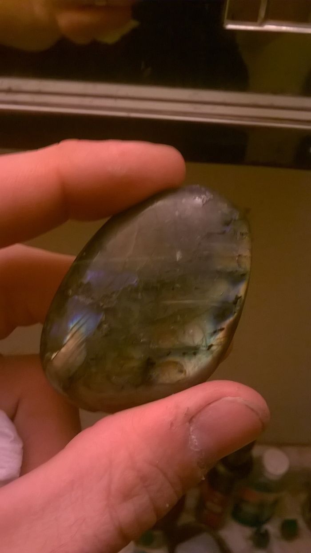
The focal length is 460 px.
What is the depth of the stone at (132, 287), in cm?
11.2
